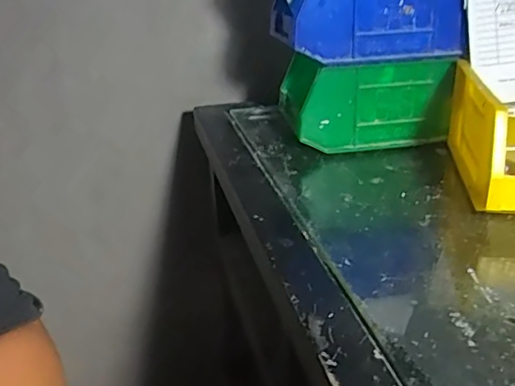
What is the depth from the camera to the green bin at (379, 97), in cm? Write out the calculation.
Edge pixels: (279, 101), (450, 107)
Actual span across the view ≈ 17.3 cm
Apparent span = √((450 − 279)² + (107 − 101)²) = 171 px
Focal length ≈ 560 px
Depth = focal length × actual span / apparent span = 560 × 17.3 / 171 = 56.7 cm
